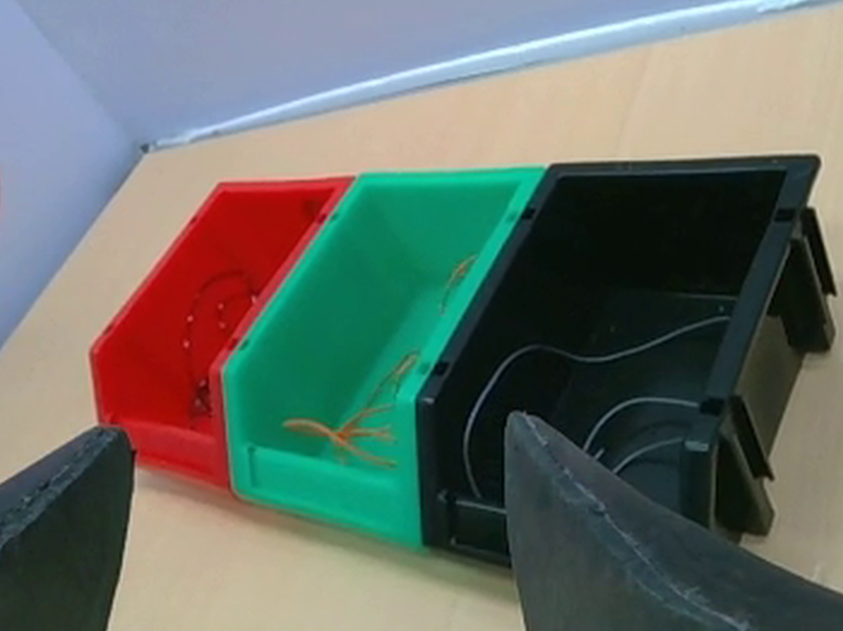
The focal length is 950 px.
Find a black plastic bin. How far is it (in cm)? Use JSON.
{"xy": [649, 305], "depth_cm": 45.0}
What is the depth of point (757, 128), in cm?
50.5
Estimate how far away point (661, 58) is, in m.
0.59
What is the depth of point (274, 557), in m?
0.47
